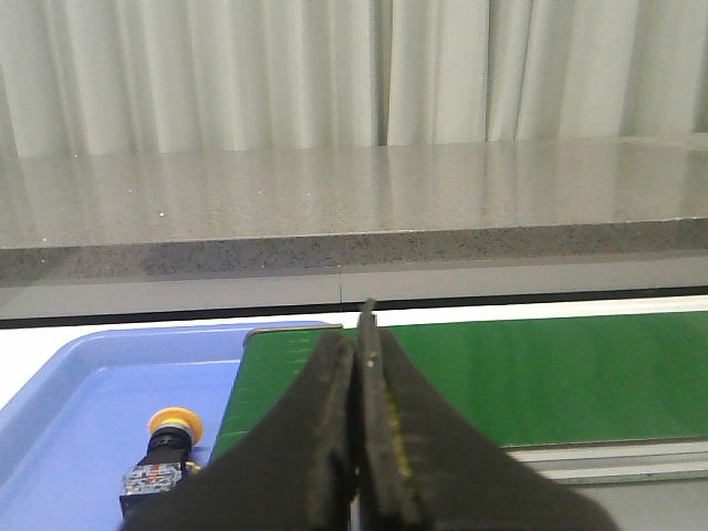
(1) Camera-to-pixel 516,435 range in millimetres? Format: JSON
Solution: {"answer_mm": 305}
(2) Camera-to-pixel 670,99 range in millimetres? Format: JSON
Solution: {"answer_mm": 1090}
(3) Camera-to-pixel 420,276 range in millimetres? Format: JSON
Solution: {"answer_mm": 596}
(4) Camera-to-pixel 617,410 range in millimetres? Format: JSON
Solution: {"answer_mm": 322}
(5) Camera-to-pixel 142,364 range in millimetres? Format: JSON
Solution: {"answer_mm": 499}
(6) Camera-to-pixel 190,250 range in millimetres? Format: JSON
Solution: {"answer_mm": 566}
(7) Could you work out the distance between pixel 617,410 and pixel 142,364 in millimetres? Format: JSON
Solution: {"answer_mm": 390}
